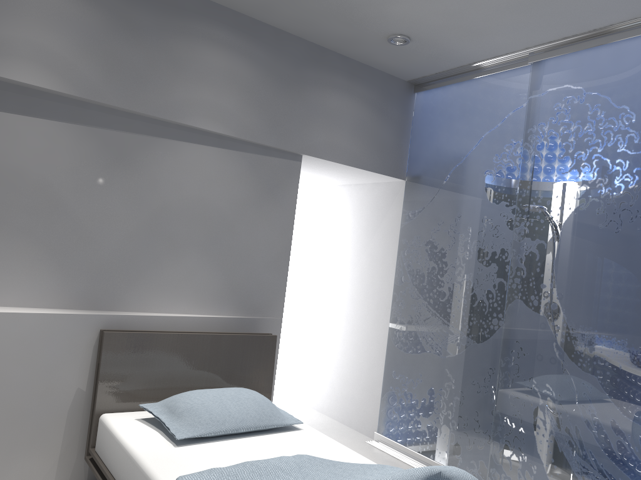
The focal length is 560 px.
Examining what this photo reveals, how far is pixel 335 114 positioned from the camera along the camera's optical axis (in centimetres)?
384

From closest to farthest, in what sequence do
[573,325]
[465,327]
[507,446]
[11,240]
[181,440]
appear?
[181,440] < [11,240] < [573,325] < [507,446] < [465,327]

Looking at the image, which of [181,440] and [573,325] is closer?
[181,440]

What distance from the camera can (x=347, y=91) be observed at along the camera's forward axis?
3897mm

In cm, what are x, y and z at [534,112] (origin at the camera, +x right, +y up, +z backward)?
(130, 77, -336)

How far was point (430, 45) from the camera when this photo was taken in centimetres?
352

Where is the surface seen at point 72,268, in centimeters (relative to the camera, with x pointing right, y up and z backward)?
(-131, -15, -293)

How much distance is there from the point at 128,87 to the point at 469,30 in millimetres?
1964

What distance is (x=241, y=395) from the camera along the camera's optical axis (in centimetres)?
286

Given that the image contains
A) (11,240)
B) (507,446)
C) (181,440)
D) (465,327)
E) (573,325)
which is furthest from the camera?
(465,327)

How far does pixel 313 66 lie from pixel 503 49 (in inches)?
47.8

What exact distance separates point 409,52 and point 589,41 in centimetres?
108

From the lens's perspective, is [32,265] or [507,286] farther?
[507,286]

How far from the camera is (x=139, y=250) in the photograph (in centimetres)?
312

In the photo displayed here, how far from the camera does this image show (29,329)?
105 inches

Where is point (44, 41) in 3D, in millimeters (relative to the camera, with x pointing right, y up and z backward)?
(-1360, 978, -2732)

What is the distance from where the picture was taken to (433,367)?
3.81 meters

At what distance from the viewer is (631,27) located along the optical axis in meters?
2.94

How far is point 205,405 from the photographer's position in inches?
105

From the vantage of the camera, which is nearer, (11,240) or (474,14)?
(11,240)

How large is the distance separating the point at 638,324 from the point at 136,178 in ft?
8.96

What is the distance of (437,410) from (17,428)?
2492mm

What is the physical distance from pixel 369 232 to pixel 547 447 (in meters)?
2.11
